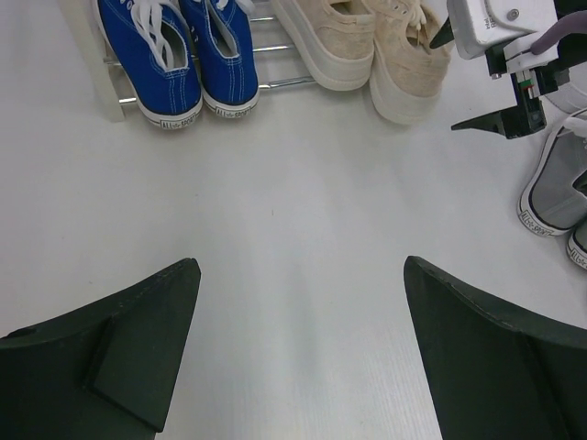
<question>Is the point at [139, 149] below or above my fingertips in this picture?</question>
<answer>Above.</answer>
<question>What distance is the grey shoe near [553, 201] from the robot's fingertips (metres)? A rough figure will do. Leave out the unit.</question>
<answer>0.42</answer>
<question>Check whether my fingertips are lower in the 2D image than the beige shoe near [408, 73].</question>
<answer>Yes.</answer>
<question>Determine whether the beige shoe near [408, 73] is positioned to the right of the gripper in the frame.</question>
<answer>Yes.</answer>
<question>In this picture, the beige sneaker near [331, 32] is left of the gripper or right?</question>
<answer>right</answer>
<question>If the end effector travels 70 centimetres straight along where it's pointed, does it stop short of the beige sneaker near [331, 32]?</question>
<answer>No.</answer>
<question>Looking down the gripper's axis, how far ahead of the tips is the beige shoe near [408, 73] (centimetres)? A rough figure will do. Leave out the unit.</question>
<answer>32</answer>
